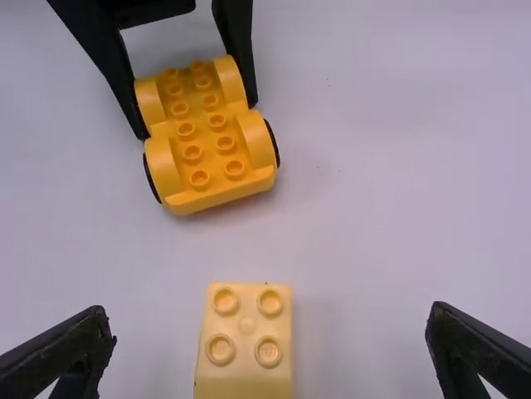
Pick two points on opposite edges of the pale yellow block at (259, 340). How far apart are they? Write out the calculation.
Real size ≈ 3.1 cm
Edge pixels: (201, 340), (292, 340)
Size in the image = 292 - 201 = 91 px
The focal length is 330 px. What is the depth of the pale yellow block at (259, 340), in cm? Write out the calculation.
Depth = focal length · real size / size in the image = 330 · 3.1 / 91 = 11.2 cm
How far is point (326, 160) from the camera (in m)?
0.180
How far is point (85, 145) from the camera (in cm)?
19.1
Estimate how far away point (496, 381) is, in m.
0.067
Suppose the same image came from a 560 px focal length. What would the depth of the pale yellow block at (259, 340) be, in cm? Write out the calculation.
Depth = focal length · real size / size in the image = 560 · 3.1 / 91 = 19.1 cm
